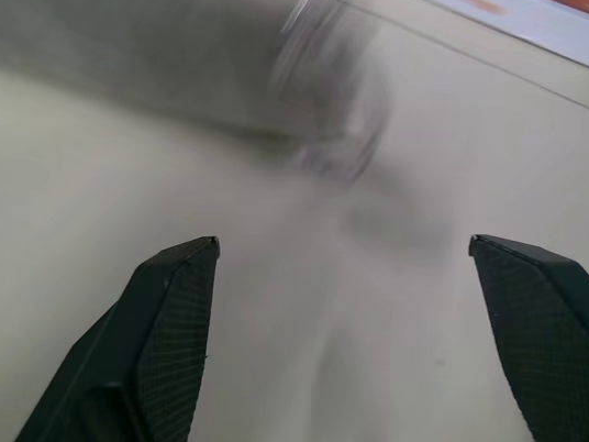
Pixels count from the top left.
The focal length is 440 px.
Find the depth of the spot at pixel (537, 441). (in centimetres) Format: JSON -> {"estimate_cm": 7.3}
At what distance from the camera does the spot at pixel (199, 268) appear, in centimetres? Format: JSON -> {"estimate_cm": 8.8}
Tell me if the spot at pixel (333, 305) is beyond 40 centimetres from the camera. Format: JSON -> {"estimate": false}
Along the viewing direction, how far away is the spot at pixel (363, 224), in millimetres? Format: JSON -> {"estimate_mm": 185}
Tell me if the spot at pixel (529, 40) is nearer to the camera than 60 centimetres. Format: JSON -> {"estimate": true}
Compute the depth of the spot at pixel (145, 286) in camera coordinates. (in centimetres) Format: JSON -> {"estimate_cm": 7.1}
